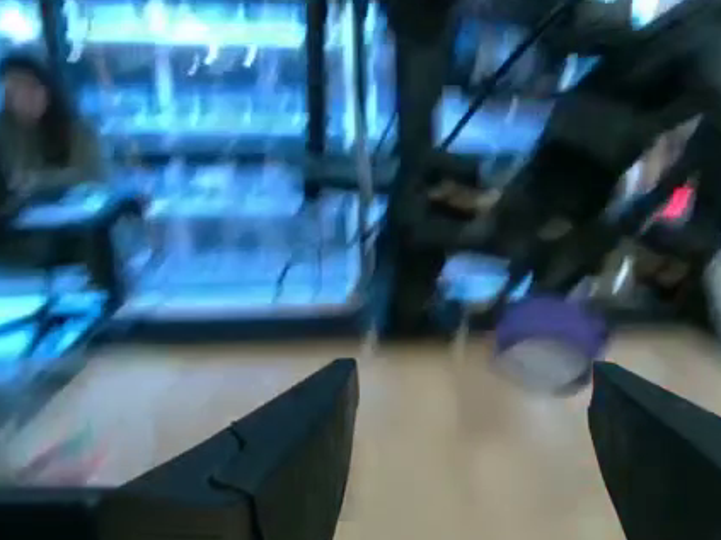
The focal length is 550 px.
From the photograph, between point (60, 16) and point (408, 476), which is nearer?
point (408, 476)

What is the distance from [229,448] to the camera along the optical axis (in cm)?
7.0

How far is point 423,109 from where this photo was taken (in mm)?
583

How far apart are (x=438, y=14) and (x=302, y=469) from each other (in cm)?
56.7

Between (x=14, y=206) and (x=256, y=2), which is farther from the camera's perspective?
(x=256, y=2)

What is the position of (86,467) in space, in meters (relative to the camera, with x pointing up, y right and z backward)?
(-0.149, -0.205, -0.431)

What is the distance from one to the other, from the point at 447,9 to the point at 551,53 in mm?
191

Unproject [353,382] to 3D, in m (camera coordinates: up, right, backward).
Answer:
(-0.020, -0.001, -0.098)

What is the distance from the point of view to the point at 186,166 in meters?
3.26

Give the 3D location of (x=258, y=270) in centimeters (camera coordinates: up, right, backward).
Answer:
(-0.3, -60.1, -339.5)

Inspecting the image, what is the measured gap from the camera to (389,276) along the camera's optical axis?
2.132 feet

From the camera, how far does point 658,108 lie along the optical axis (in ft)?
1.09

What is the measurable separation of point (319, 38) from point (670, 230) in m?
0.98

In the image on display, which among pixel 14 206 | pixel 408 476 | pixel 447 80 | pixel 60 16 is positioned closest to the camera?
pixel 408 476

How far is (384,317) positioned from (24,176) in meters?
2.17

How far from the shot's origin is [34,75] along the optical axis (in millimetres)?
2241

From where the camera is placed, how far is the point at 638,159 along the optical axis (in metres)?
0.31

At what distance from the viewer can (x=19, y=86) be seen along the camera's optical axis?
2233mm

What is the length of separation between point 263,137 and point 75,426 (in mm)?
2898

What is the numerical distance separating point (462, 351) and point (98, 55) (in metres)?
3.12

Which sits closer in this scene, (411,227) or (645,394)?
(645,394)

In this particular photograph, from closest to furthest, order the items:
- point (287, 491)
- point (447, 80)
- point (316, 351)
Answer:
point (287, 491), point (447, 80), point (316, 351)

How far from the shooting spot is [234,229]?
11.024 ft
